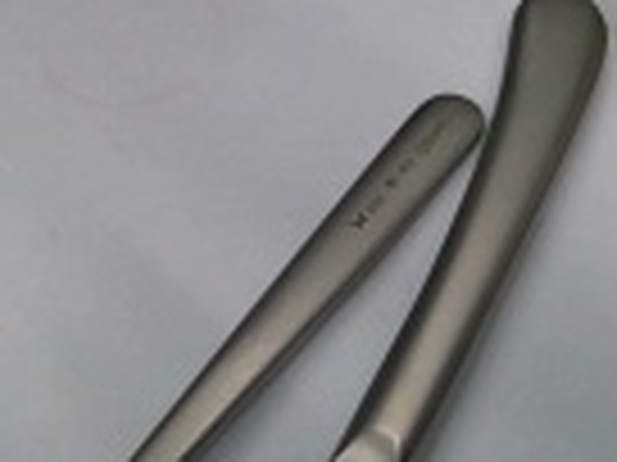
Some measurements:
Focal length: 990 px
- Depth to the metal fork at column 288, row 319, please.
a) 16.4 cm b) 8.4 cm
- a
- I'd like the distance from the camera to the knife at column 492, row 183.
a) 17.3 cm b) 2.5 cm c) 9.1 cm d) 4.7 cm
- a
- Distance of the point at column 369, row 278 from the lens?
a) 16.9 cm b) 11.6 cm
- a
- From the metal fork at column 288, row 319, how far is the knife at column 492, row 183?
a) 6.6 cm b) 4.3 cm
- b
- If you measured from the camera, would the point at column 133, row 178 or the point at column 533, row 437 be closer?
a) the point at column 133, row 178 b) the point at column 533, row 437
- b
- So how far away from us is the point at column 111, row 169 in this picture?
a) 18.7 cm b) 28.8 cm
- a
